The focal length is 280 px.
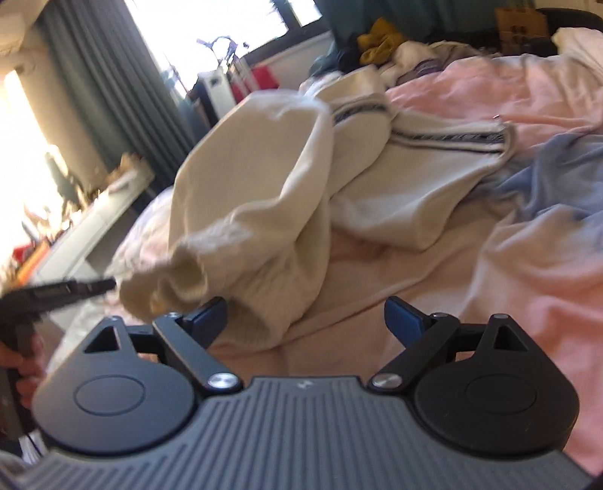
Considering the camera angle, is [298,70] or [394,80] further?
[298,70]

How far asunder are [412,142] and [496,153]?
129 mm

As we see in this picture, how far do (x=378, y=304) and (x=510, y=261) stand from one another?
109mm

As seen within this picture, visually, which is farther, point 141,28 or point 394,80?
point 141,28

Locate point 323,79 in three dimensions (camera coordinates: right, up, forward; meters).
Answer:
(0.074, 0.709, 1.153)

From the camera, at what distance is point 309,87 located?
118.0 centimetres

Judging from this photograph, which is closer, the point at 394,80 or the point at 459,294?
the point at 459,294

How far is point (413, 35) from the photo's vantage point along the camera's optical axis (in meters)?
1.170

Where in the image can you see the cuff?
[177, 275]

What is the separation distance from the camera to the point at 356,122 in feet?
1.166

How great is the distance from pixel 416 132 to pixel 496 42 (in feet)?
4.841

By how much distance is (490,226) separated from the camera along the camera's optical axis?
0.213 m

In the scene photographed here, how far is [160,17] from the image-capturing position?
1.263 meters

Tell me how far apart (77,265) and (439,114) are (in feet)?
4.800

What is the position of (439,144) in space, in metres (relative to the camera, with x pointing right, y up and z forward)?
(0.174, 0.117, 0.327)

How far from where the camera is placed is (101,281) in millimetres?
223

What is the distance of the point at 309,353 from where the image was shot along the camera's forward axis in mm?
206

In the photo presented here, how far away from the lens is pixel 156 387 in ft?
0.159
